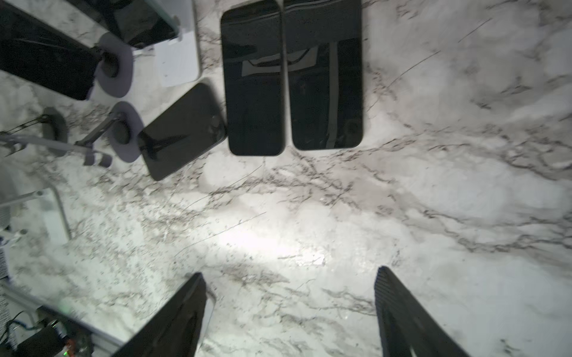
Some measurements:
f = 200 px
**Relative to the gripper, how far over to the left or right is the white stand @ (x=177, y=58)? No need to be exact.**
12 cm to the left

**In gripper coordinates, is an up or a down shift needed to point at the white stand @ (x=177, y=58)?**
up

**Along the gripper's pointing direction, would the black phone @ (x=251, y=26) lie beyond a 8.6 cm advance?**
yes

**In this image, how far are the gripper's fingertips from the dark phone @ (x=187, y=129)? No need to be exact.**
22 cm

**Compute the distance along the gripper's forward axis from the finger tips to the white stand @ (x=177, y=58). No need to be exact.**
22 cm

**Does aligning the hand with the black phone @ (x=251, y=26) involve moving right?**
no

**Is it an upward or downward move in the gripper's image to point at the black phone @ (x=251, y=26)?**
up

